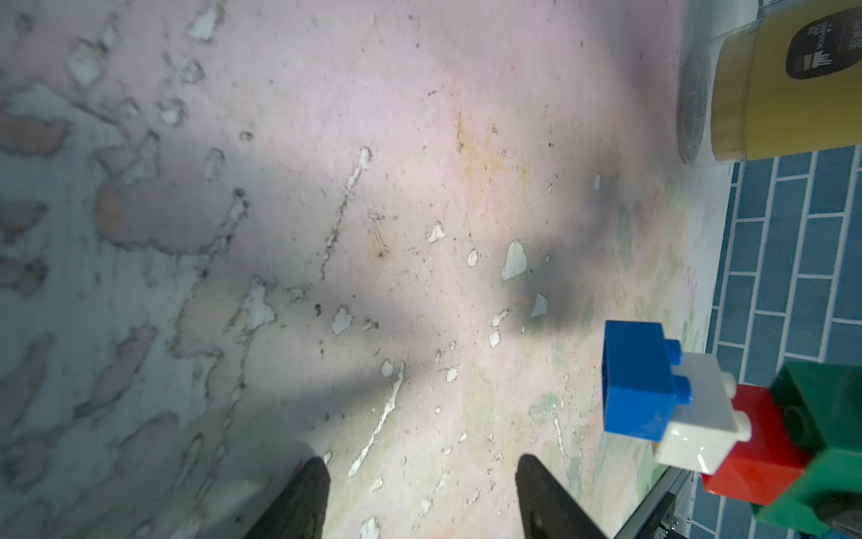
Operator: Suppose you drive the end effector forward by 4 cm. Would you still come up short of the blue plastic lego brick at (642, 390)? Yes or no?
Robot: no
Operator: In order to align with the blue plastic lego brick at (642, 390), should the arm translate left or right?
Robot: Confirmed: right.
